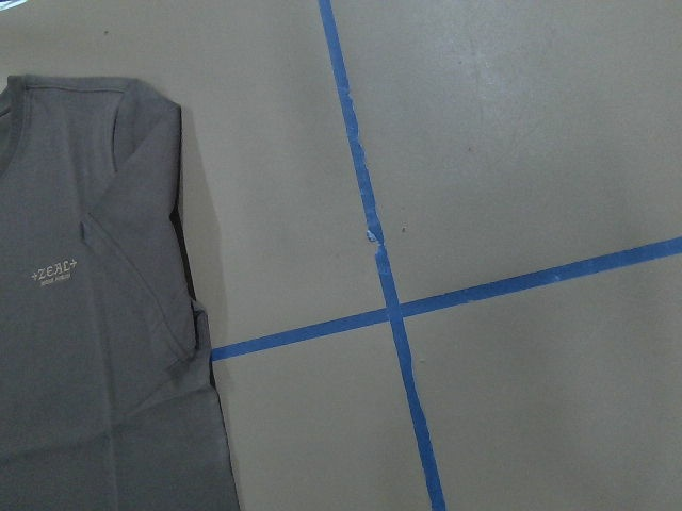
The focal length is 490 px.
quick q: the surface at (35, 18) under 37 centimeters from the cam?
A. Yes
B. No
B

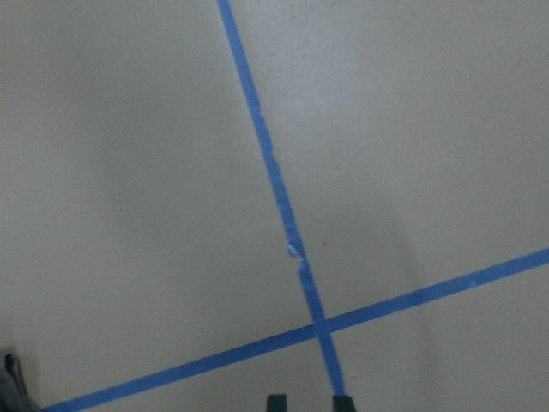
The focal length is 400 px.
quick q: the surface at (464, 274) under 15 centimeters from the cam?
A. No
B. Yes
A

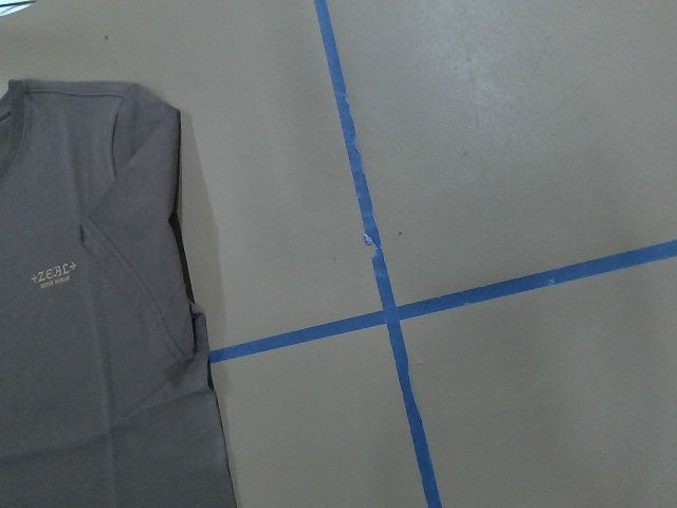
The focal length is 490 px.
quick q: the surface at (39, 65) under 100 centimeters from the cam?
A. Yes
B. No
A

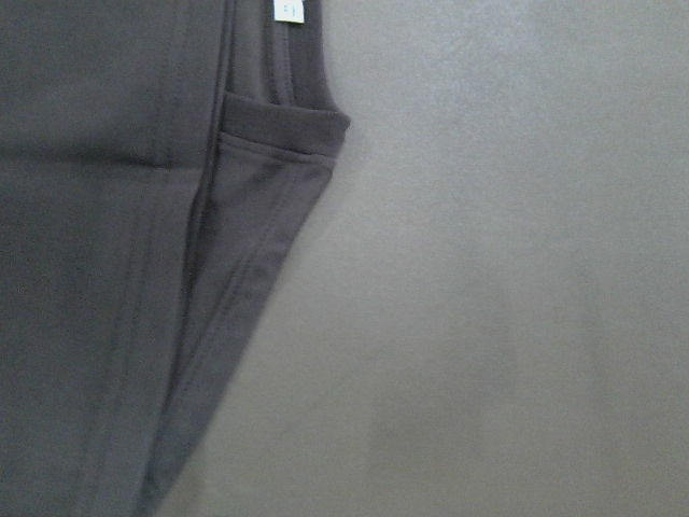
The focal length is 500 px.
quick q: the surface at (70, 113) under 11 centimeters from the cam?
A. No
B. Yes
A

